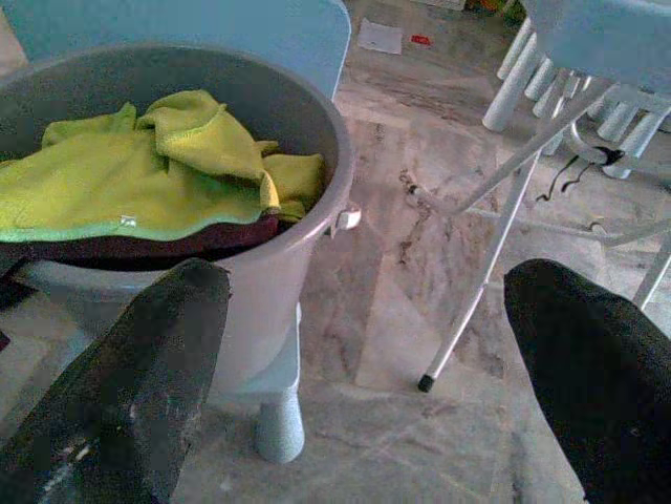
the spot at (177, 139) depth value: 32.7 centimetres
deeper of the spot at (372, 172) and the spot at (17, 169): the spot at (372, 172)
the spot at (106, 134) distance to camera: 33.4 centimetres
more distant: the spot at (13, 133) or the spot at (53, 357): the spot at (53, 357)
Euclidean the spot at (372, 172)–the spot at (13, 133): 101.9 centimetres
